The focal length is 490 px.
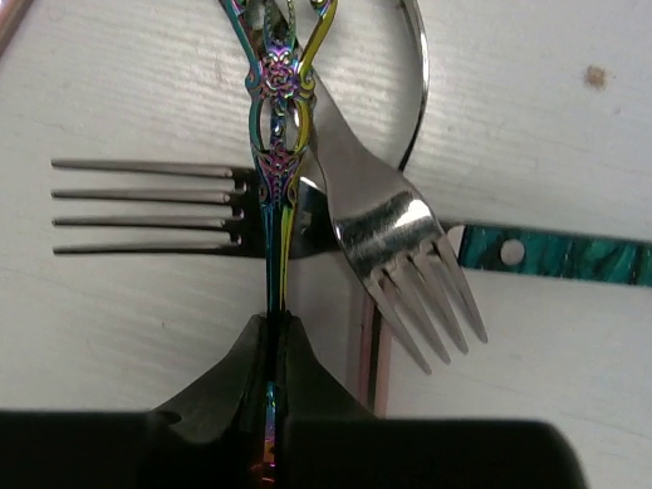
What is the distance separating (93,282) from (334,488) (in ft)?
0.44

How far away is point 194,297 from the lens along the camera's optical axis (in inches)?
5.71

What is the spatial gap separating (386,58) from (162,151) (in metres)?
0.07

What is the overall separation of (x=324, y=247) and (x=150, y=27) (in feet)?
0.25

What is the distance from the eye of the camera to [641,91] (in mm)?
138

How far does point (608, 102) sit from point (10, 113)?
0.17 metres

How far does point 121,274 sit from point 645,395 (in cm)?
16.4

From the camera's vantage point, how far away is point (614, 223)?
0.472ft

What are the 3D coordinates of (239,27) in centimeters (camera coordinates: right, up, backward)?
(-2.2, 5.4, -12.4)

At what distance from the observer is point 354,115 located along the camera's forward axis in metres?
0.14

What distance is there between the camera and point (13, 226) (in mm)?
140

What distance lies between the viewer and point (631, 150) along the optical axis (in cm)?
14.1

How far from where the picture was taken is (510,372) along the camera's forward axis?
151mm

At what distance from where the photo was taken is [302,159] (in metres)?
0.13

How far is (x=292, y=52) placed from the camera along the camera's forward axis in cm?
12.3

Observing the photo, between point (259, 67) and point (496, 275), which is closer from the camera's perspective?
point (259, 67)

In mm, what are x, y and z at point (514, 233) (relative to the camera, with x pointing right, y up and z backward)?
(48, 3, -128)

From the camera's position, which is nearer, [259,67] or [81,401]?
[259,67]

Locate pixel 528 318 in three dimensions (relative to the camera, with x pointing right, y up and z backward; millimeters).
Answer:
(60, -22, -148)

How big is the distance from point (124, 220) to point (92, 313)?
0.03 m
